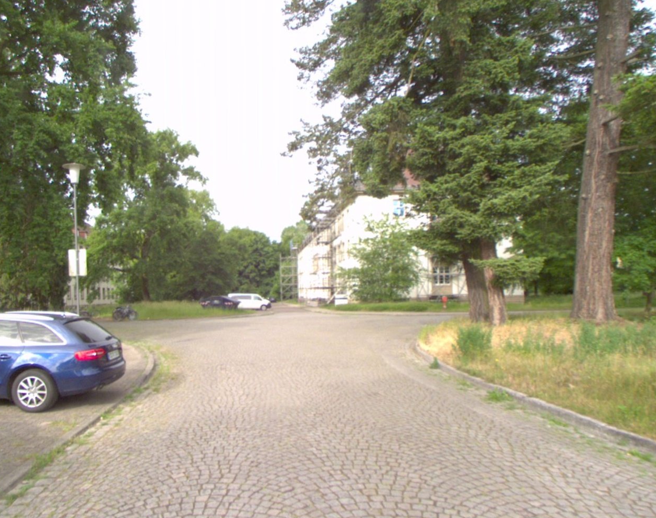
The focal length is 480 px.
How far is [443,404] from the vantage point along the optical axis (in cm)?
769

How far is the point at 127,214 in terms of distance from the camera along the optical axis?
174 feet

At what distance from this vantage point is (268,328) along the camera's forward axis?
23.3 metres

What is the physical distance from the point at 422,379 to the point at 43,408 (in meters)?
6.98

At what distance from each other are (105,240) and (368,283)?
29908 mm

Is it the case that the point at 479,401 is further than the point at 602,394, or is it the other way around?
the point at 479,401

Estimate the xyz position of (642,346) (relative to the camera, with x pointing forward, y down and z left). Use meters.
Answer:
(10.10, 1.73, -5.83)

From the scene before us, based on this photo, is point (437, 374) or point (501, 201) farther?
point (501, 201)

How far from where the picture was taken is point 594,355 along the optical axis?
1031 centimetres

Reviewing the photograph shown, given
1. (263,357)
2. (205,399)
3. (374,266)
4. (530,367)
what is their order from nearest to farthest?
(205,399) → (530,367) → (263,357) → (374,266)

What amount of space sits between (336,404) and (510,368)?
3.78m

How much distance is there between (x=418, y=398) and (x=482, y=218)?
787 cm

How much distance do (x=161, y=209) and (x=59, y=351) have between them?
5003cm

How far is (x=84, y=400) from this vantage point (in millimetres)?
6297

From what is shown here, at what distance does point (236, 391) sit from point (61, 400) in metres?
3.07

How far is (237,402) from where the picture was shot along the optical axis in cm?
753

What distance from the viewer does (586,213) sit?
15263 millimetres

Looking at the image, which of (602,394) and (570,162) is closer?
(602,394)

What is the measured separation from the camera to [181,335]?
20279 millimetres

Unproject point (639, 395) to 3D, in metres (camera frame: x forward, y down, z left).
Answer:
(6.60, 1.74, -3.82)

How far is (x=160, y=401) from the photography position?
25.7 ft

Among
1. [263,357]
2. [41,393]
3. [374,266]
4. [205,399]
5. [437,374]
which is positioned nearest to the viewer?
[41,393]

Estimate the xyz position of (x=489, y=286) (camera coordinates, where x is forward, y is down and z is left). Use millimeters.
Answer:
(15604, 911, -4749)
